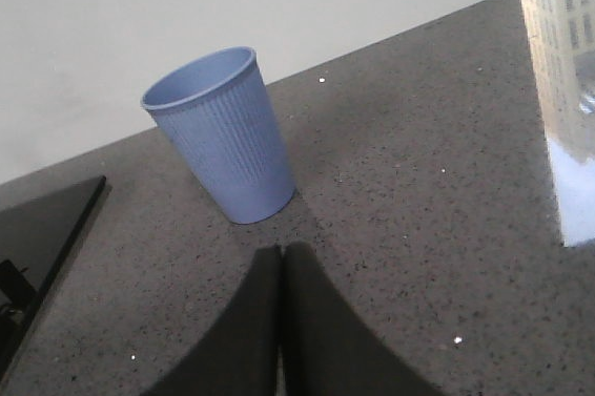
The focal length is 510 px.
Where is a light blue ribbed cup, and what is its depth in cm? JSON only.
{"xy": [211, 106], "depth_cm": 30.8}
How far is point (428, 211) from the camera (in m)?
0.306
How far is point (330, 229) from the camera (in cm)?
32.6
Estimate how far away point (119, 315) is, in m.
0.333
